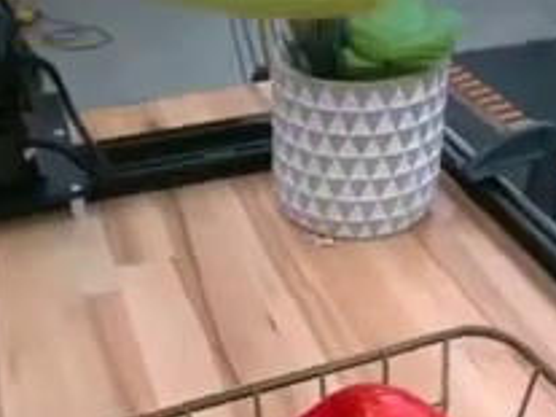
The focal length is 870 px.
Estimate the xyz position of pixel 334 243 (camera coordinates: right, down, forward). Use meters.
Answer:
(0.041, 0.028, 0.669)

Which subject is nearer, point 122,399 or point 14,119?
point 122,399

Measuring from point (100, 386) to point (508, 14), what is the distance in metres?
3.233

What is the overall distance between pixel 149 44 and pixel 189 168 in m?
2.654

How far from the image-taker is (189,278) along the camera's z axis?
0.630 meters

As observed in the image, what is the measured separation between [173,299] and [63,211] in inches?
6.20

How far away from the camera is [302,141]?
0.647 meters

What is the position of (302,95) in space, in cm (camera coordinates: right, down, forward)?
(1.5, -7.8, 63.1)

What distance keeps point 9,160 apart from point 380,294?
31.5 centimetres

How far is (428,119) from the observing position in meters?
0.643

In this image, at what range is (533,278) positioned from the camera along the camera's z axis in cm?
62.6

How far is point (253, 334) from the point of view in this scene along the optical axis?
575 mm

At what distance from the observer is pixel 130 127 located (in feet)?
2.762

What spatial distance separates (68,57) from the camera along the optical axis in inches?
126.97

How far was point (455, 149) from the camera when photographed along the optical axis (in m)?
0.750

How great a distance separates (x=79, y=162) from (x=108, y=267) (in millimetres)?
123

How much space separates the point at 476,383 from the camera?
53.5 centimetres

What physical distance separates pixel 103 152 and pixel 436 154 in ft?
0.925

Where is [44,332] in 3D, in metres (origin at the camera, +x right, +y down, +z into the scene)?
(-0.160, 0.084, 0.579)
